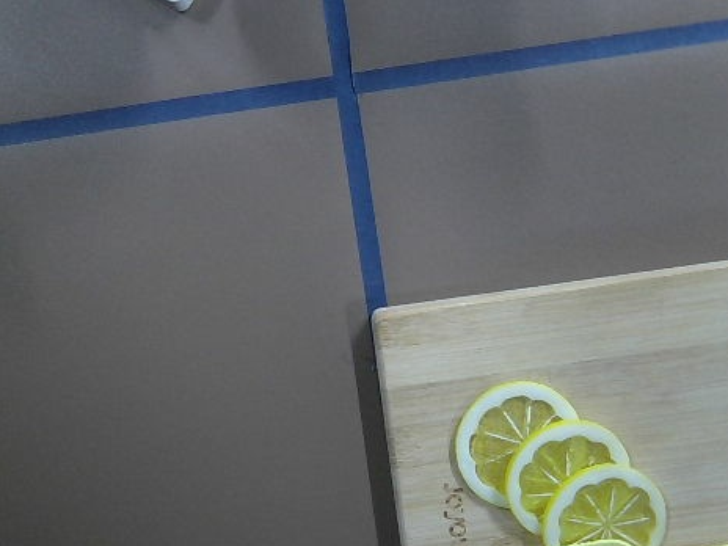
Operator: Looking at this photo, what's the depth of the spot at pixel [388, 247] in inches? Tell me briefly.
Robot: From where the picture was taken, the spot at pixel [388, 247] is about 13.9 inches away.
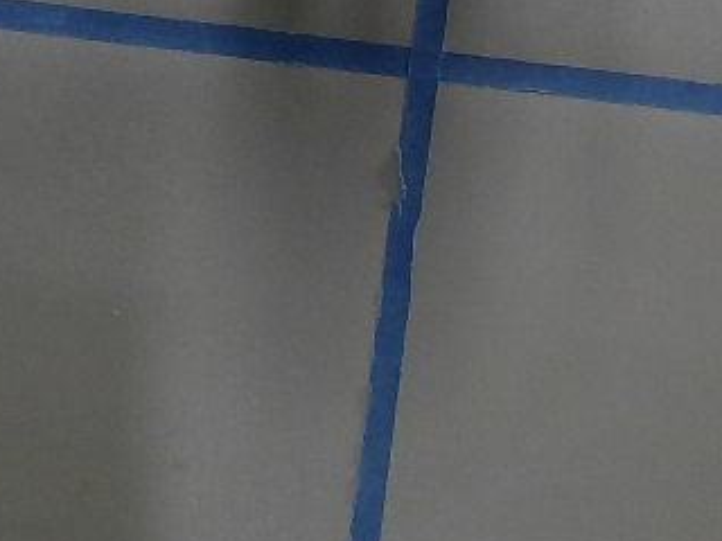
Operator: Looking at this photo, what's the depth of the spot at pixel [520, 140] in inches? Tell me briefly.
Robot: From where the picture was taken, the spot at pixel [520, 140] is about 13.2 inches away.
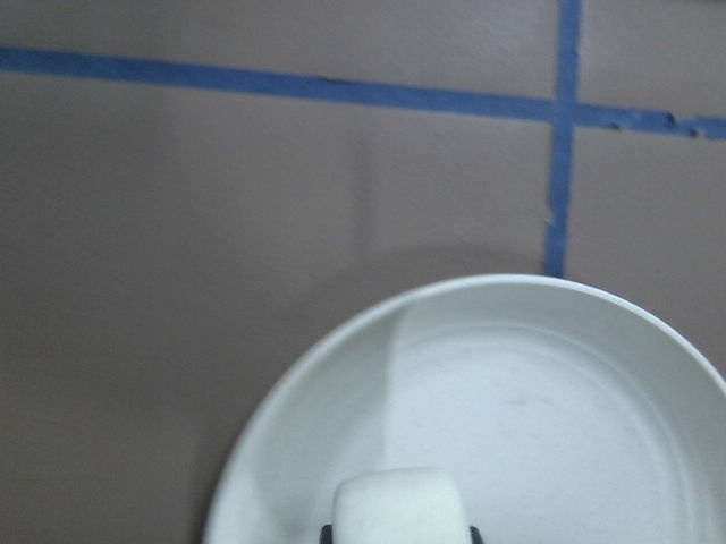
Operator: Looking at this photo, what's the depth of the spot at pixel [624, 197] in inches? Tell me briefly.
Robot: From where the picture was taken, the spot at pixel [624, 197] is about 8.6 inches away.
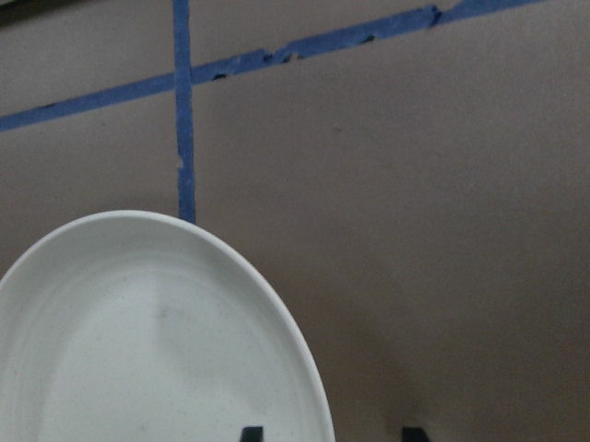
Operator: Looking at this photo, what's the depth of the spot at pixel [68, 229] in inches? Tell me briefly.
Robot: From where the picture was taken, the spot at pixel [68, 229] is about 8.0 inches away.
